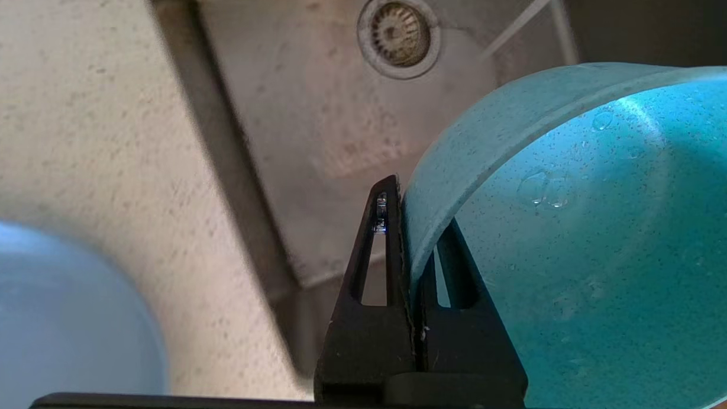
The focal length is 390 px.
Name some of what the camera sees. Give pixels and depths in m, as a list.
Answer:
- drain strainer (398, 32): 0.507 m
- plate (61, 321): 0.239 m

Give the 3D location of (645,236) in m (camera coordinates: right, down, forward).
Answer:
(0.118, 0.013, 0.160)

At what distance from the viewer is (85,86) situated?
0.243m

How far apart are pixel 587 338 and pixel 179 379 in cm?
25.3

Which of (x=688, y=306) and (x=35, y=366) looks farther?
(x=35, y=366)

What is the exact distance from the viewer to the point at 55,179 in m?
0.245

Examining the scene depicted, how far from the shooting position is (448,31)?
20.61 inches

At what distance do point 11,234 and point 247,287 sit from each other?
0.143 metres

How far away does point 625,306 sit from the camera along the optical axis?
16.2 cm

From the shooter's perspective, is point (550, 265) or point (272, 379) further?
point (272, 379)

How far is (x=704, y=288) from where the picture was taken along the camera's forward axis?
0.480ft

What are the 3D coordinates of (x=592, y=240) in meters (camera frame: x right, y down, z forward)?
(0.101, 0.016, 0.168)

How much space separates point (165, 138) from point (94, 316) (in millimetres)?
124

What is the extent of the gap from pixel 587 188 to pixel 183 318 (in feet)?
0.842

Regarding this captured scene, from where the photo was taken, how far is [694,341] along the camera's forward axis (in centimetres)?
14.6

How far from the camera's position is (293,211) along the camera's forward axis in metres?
0.494

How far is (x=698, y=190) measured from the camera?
14.3cm
